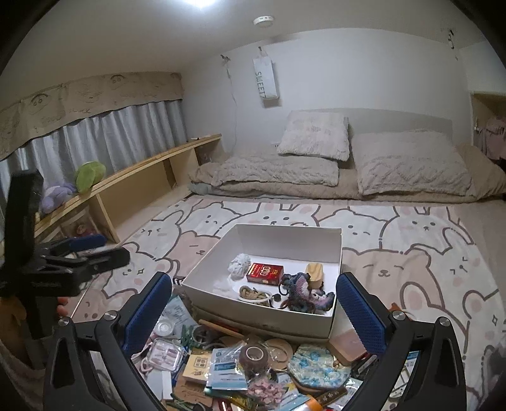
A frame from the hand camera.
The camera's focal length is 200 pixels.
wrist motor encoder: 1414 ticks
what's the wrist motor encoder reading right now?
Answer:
it's reading 1414 ticks.
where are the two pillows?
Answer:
they're on the bed, up against the wall end.
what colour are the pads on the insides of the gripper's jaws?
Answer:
they're dark blue.
Could you tell me how long the red packet at (264, 273) is in the real world (cm)? Tell me briefly.
Answer:
Best guess, 9.0 centimetres.
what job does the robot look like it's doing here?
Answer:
it looks like it's sorting a pile of small items into or out of an open box on a bed.
